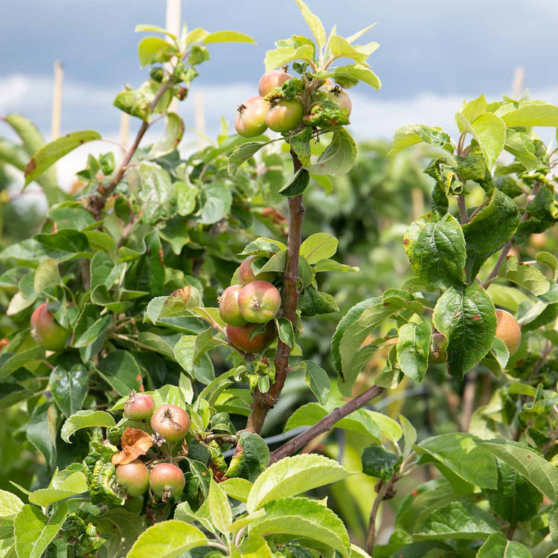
Q: Tell me if the thin twig at (326,424) would slide into a 2 centimeters opening without touching the sides.
A: Yes
Q: The cluster of apples at (279,108) length, in cm? Digits only.
A: 7.8
Q: What is the real-world size of the unripe green apple at (255,341) at its longest, in cm? Digits only.
A: 3.5
